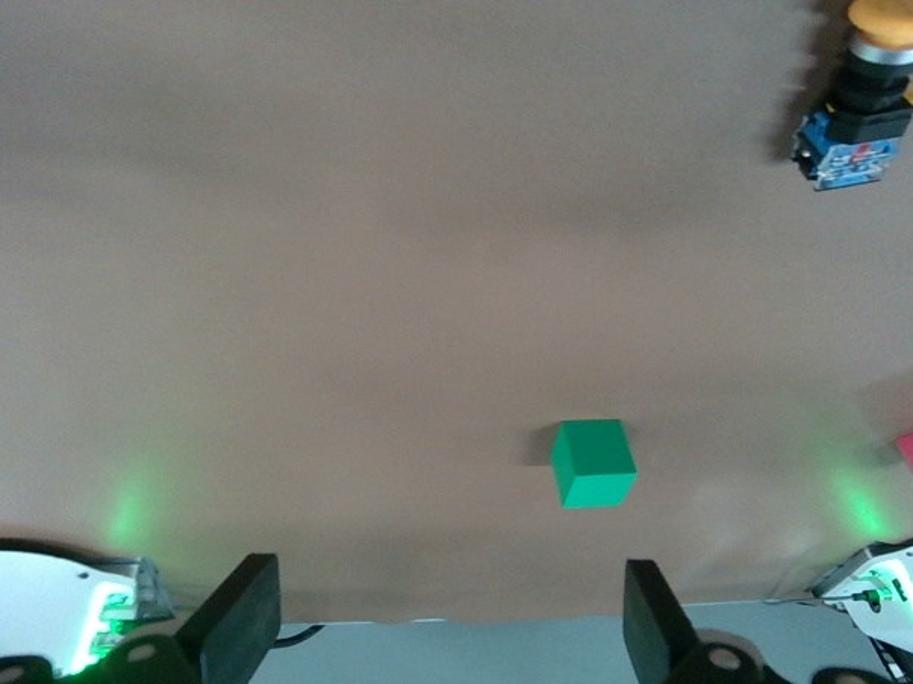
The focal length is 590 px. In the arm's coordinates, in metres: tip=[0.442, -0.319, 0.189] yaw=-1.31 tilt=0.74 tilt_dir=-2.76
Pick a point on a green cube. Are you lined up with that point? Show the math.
Green cube: at (594, 465)
Where the gripper would land if lowered straight down: (420, 208)
Gap right in the picture ≈ 0.106 m
Gap up in the picture ≈ -0.206 m
Picture right, in the arm's axes = (cos(yaw), sin(yaw)) = (cos(-1.31), sin(-1.31)) = (0.258, -0.966)
Picture up, in the arm's axes = (-sin(yaw), cos(yaw)) = (0.966, 0.258)
Move = gap right * picture right + gap up * picture up = 0.106 * (0.258, -0.966) + (-0.206) * (0.966, 0.258) = (-0.172, -0.156) m
Goal = tip + move = (0.442, -0.319) + (-0.172, -0.156) = (0.270, -0.475) m
Distance to move = sqrt((-0.172)^2 + (-0.156)^2) = 0.232 m
Lined up (within 0.02 m)? 0.232 >= 0.02, so no
